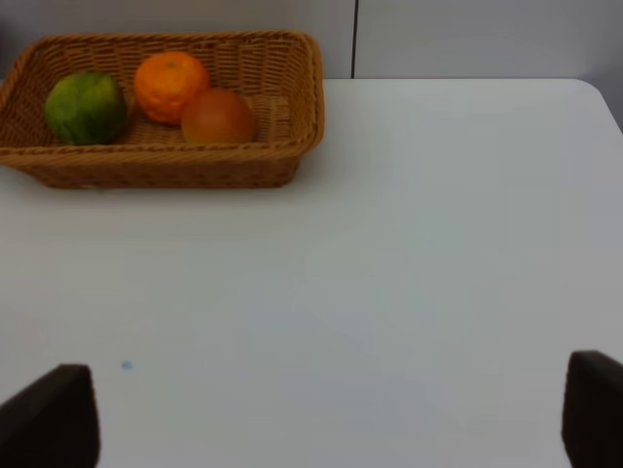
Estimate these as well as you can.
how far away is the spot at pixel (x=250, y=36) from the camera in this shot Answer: 591mm
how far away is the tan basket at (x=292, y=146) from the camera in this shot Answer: 480mm
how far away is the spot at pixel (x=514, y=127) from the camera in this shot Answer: 598mm
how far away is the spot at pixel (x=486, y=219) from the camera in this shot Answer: 511mm
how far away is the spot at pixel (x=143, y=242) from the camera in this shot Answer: 493mm
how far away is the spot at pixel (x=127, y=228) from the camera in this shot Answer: 504mm
